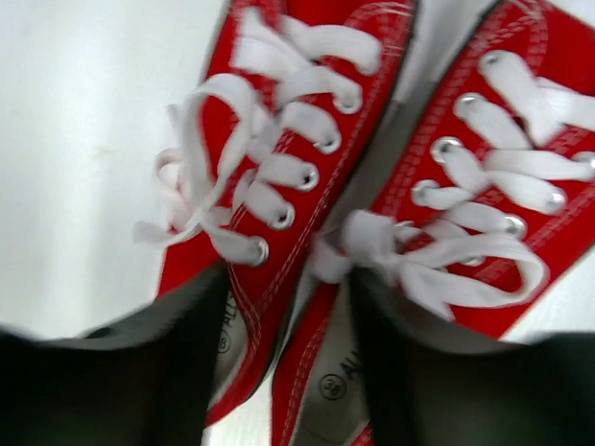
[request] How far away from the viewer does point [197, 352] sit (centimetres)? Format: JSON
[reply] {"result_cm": 10.4}
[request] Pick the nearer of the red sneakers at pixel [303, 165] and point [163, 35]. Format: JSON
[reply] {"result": "red sneakers at pixel [303, 165]"}
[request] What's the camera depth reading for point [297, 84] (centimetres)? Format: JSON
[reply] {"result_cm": 13.1}
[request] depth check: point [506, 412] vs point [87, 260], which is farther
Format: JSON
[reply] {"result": "point [87, 260]"}
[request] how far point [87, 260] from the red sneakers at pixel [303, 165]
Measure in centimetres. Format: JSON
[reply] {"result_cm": 16.8}
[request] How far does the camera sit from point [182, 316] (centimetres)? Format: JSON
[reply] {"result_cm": 9.0}
